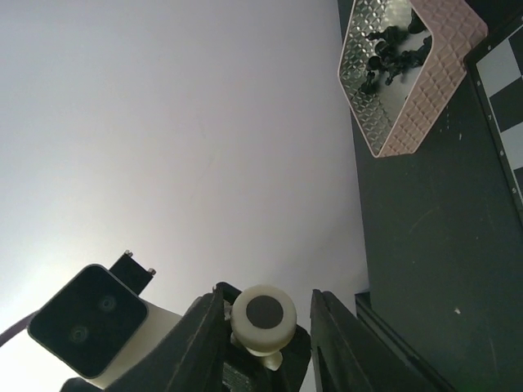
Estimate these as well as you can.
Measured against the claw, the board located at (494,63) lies right.
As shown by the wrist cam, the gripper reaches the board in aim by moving up.
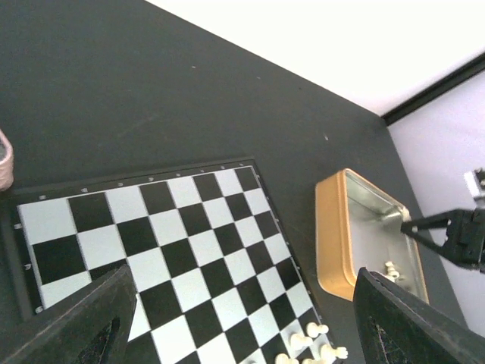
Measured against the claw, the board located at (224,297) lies left.
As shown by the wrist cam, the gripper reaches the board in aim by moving down.
